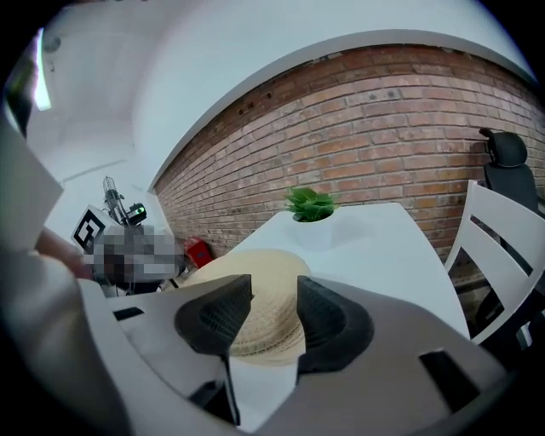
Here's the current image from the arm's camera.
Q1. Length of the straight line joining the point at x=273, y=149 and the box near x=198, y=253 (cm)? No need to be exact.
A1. About 134 cm

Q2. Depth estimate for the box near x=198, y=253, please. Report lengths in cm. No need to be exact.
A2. About 132 cm

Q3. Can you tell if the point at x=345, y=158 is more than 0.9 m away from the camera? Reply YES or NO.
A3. NO

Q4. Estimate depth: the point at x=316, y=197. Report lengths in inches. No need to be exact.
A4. About 12 in

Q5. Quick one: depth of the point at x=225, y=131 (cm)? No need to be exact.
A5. About 72 cm

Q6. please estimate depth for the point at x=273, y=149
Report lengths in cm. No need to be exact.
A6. About 63 cm

